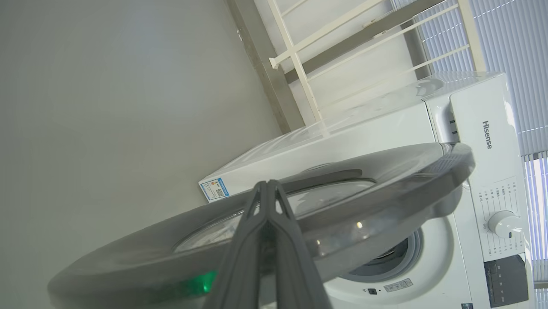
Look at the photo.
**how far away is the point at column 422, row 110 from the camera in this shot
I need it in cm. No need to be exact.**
It's about 35 cm away.

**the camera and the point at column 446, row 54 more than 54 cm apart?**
yep

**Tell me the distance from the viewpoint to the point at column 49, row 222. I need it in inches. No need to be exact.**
Close to 16 in.

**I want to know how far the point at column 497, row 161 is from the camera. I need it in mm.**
The depth is 340 mm.

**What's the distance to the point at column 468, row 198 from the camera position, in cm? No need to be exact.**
Somewhere near 38 cm.

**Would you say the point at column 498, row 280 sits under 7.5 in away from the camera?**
nope

